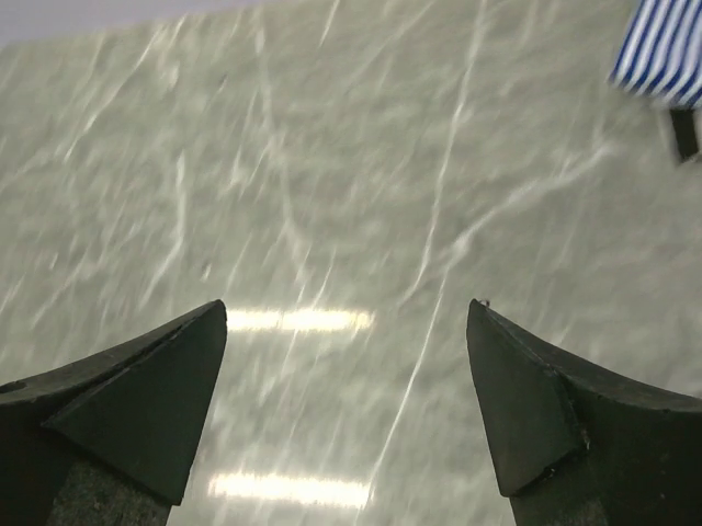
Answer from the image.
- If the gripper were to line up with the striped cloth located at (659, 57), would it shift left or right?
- Going by the photo, right.
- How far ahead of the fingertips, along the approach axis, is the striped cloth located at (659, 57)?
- About 0.23 meters.
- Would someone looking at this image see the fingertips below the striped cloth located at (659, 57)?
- Yes.
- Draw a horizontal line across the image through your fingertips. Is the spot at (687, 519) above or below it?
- The spot at (687, 519) appears below the fingertips in the image.
